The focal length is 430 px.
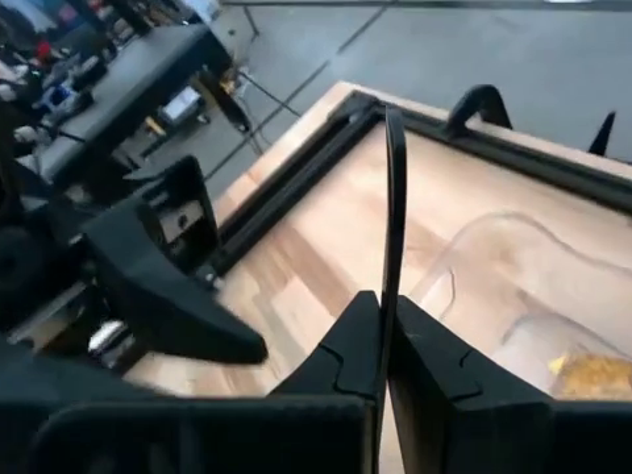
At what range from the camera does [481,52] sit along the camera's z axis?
2052mm

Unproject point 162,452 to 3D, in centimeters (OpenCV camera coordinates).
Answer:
(-1.2, 1.8, 3.6)

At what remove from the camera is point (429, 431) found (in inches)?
2.57

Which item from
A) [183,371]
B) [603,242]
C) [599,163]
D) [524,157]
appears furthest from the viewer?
[183,371]

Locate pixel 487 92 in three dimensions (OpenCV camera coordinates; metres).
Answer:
(0.190, -0.159, 0.458)

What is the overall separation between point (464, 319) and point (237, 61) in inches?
149.62

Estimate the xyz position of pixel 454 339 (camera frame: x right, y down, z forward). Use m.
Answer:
(0.025, 0.018, 0.076)

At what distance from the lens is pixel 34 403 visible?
4.38 inches

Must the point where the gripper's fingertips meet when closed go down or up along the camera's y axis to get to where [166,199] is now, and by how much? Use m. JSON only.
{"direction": "up", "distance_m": 0.036}

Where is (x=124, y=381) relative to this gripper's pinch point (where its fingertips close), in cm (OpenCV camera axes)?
(-6.9, 2.0, 1.0)

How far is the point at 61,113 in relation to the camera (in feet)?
3.600

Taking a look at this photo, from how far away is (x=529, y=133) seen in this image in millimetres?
1548

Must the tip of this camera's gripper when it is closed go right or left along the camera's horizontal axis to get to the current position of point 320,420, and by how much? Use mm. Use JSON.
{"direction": "left", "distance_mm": 17}

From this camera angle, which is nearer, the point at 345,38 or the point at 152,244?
the point at 152,244

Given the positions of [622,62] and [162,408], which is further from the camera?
[622,62]

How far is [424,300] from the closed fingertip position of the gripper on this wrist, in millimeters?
286

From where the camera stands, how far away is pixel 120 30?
4.166 ft

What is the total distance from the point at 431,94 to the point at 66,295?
7.076 feet

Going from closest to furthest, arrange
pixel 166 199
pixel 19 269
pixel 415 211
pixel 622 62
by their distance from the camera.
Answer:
pixel 19 269 → pixel 166 199 → pixel 415 211 → pixel 622 62

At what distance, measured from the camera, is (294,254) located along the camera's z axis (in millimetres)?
528

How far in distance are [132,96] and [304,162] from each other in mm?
509

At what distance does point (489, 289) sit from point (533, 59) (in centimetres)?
184.5

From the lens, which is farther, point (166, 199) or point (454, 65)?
point (454, 65)

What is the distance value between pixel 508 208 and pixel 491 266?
0.064m

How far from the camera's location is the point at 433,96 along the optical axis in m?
2.046

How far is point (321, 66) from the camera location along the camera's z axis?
2.908m

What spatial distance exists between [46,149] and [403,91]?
1.715m
